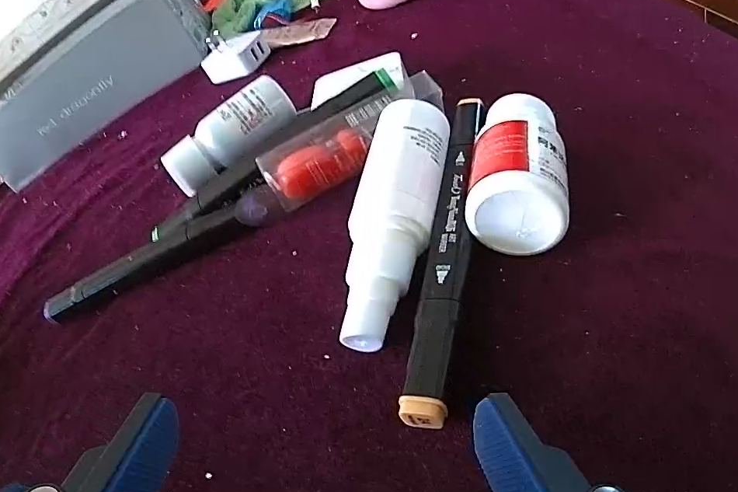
Considering only the white bottle located at [396, 197] and the white charger located at [237, 57], is the white charger located at [237, 57] in the background or the foreground?
A. the foreground
B. the background
B
If the image is given a quarter turn counterclockwise, would the white bottle located at [396, 197] end up below or above the white charger located at [237, 57]?
A. above
B. below
A
Moving straight from the camera at a steady speed, which of the white bottle located at [396, 197] or the white charger located at [237, 57] would be reached sooner?
A. the white charger
B. the white bottle
B
Mirror the photo across its vertical centre line. From the white charger located at [237, 57], which way is the white bottle located at [396, 197] now, left or right?
A. right
B. left
B
